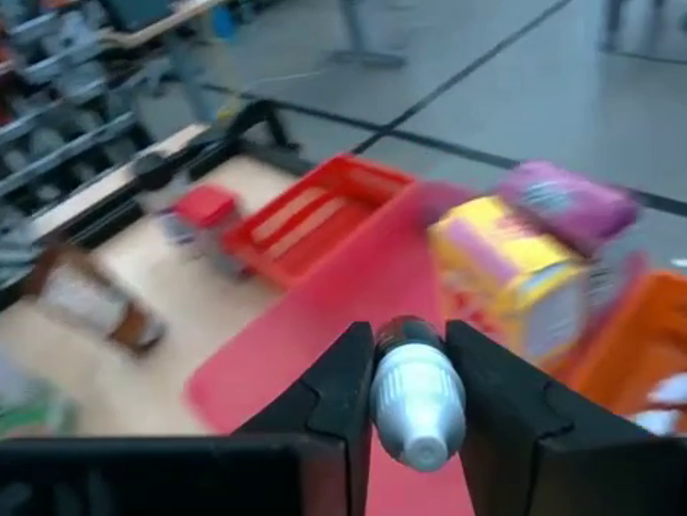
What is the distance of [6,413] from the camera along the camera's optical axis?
34.1 centimetres

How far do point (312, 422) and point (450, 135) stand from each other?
7.337 ft

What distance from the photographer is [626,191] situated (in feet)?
5.205

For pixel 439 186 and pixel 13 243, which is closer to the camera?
pixel 439 186

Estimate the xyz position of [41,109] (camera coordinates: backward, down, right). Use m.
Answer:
(-1.847, -0.573, -1.166)

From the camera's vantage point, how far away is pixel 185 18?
191.3 cm

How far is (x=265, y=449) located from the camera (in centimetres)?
3.5

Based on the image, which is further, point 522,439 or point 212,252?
point 212,252

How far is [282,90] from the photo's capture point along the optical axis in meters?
3.153

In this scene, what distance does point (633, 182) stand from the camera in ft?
5.288

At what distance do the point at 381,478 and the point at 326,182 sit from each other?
11.41 inches

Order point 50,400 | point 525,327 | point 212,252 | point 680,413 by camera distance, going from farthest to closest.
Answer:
point 212,252, point 50,400, point 680,413, point 525,327

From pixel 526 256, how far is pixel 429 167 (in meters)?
1.874

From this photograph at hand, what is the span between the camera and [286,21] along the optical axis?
434.2 centimetres

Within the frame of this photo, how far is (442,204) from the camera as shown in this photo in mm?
394

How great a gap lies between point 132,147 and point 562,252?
2.218 meters

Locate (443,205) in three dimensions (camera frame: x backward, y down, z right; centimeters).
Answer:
(-39.3, -4.4, 8.5)

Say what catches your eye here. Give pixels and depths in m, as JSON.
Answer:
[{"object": "yellow box", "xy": [510, 276], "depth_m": 0.213}, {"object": "small silver-white bottle", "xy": [416, 407], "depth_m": 0.074}]
